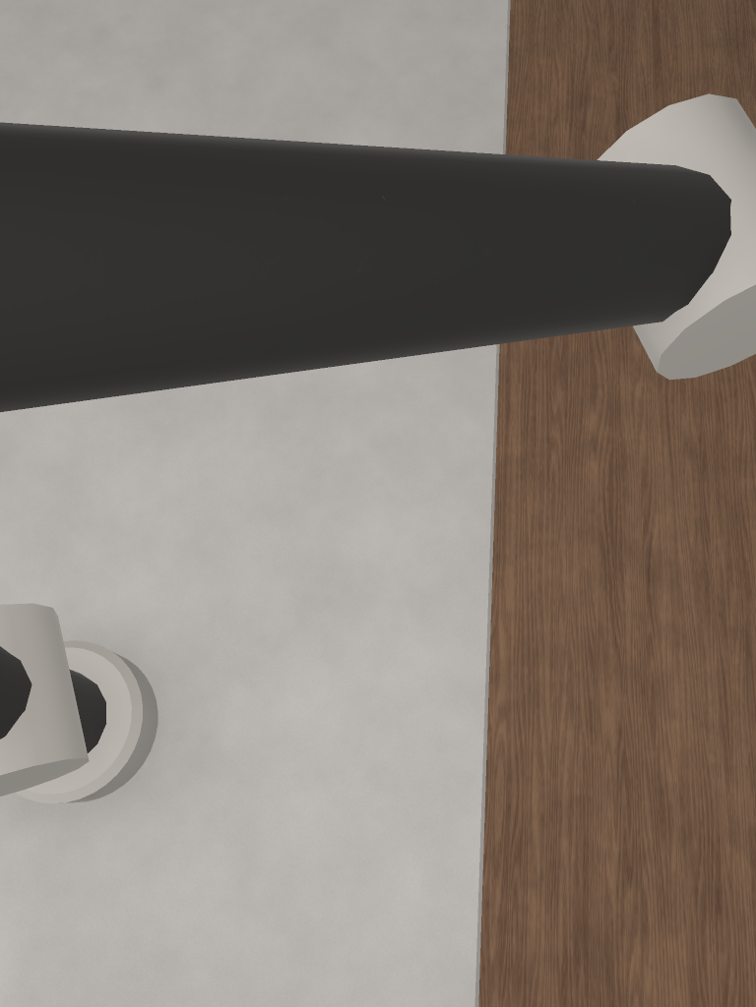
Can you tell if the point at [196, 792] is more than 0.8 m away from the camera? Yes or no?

No.

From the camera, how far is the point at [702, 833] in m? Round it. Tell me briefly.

Close to 1.16 m.

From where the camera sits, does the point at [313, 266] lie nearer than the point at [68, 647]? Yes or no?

Yes.

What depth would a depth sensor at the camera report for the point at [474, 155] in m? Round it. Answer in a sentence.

That's 0.17 m.

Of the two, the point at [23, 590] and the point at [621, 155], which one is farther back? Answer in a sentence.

It would be the point at [23, 590].

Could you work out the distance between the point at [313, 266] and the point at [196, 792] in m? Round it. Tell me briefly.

Best guess: 0.32 m.

